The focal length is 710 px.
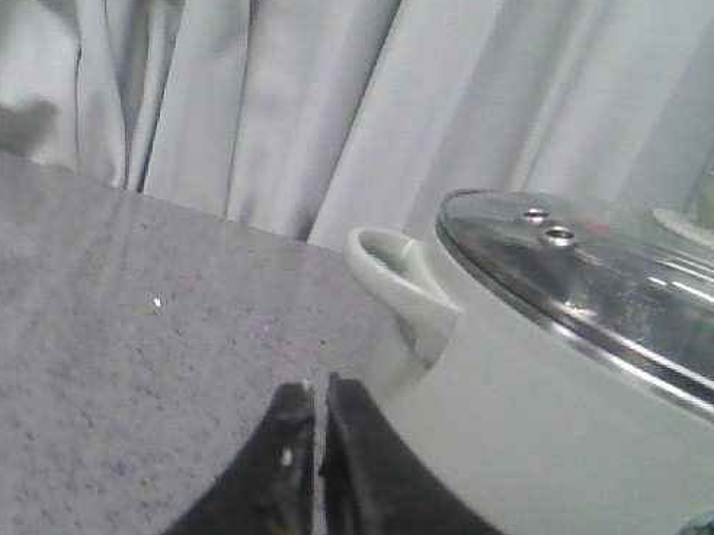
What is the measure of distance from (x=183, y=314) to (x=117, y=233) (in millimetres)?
130

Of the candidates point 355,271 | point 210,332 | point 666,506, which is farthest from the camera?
point 210,332

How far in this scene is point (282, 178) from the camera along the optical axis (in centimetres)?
65.4

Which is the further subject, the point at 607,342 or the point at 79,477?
the point at 79,477

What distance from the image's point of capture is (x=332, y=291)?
1.967 ft

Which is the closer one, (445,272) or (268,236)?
(445,272)

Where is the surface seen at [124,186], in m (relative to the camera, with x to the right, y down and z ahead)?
(-0.217, -0.075, 0.659)

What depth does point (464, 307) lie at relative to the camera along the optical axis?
0.27m

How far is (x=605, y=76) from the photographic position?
2.052 ft

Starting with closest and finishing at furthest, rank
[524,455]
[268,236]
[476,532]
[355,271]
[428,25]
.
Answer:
[476,532]
[524,455]
[355,271]
[428,25]
[268,236]

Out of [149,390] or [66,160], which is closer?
[149,390]

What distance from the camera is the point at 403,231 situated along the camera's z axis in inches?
26.05

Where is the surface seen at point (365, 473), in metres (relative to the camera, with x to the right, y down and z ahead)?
(0.001, 0.024, 0.083)

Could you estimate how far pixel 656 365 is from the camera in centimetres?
22.8

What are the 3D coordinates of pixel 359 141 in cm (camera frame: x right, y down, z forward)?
(0.2, -11.2, 63.7)

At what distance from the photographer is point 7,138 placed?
0.63 meters

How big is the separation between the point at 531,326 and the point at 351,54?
0.42 meters

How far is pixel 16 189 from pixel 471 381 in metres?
0.46

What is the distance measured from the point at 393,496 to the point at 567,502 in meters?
0.18

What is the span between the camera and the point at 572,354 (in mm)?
236

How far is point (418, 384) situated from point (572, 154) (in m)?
0.43

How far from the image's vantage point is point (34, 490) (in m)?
0.28

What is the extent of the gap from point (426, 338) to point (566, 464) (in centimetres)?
6.5
